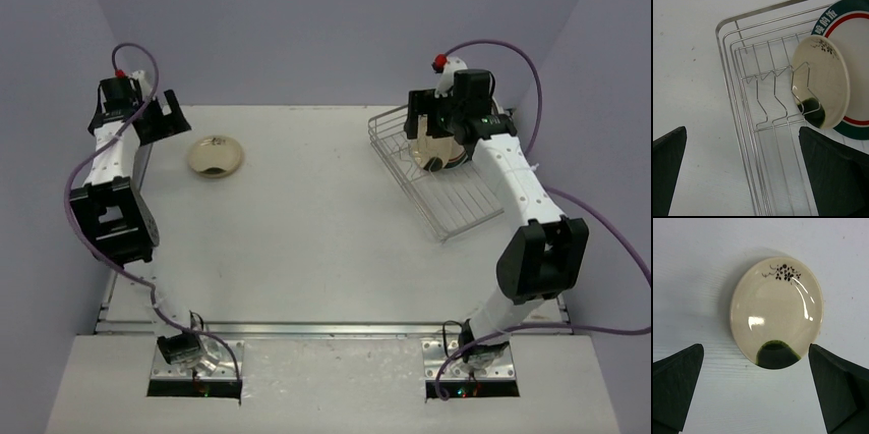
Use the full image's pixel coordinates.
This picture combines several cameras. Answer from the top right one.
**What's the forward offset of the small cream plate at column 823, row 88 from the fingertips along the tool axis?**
13.1 cm ahead.

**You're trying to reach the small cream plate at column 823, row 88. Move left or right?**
My answer: right.

